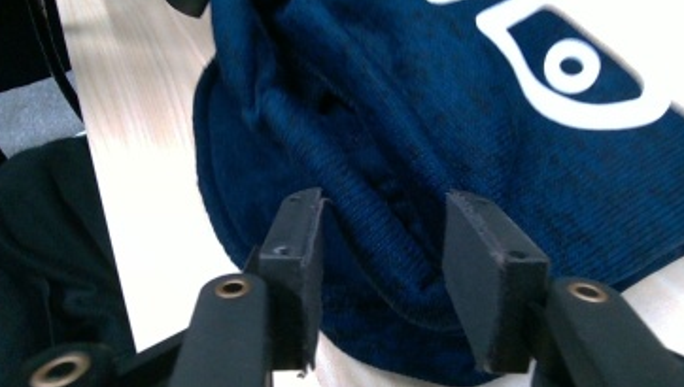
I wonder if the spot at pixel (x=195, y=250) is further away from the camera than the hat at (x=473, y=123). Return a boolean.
True
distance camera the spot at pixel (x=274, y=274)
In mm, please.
73 mm
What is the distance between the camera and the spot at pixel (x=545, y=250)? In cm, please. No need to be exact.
12 cm
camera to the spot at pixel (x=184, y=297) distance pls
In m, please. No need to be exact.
0.17 m
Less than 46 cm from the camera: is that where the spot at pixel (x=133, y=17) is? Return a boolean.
True
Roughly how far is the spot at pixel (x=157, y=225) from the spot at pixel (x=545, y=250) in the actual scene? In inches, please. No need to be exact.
7 in
